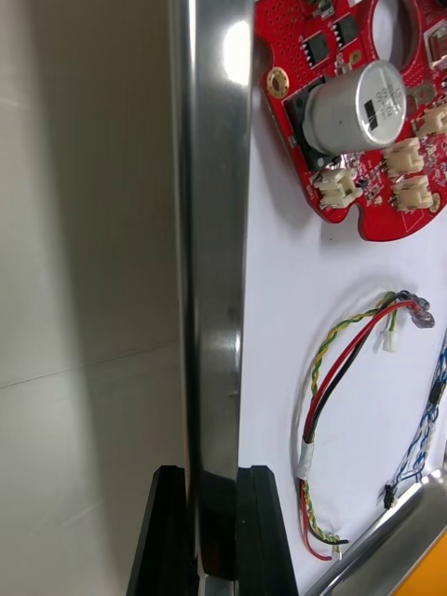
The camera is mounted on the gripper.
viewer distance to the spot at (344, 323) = 175 millimeters
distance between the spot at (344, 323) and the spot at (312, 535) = 158 millimeters
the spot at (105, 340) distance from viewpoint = 110 millimeters
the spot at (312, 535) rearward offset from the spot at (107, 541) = 100 millimeters
